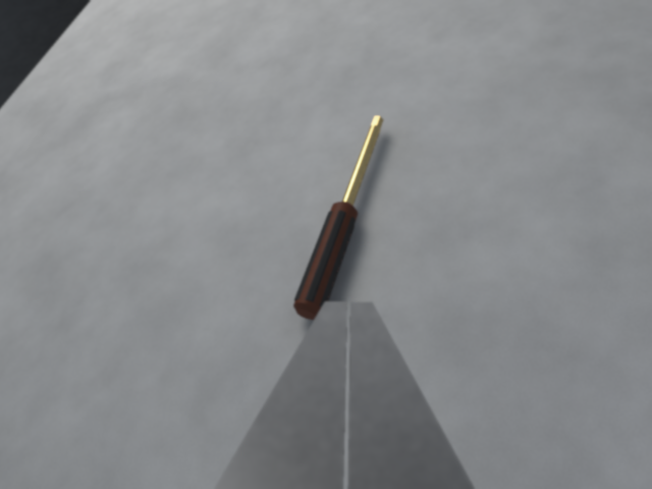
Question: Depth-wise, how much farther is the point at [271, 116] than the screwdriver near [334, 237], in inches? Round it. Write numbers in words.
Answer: Five inches.

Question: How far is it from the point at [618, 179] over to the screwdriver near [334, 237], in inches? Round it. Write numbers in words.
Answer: Seven inches.

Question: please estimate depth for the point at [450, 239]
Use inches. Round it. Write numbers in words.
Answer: Twelve inches.

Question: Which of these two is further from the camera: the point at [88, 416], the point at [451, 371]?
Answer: The point at [88, 416].

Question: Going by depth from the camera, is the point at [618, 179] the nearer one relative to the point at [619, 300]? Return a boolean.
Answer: False

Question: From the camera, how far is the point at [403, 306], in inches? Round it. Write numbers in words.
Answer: Eleven inches.

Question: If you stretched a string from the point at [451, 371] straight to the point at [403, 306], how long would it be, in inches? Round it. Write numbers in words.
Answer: Two inches.

